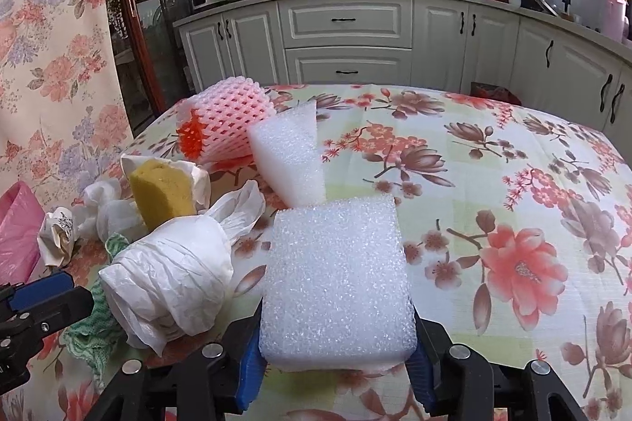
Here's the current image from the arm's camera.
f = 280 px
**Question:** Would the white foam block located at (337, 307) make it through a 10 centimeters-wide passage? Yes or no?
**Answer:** yes

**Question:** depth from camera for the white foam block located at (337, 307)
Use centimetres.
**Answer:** 9.2

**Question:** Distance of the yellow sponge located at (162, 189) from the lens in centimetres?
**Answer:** 15.4

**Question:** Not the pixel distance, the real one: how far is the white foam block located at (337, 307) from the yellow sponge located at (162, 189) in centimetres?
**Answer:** 13.6

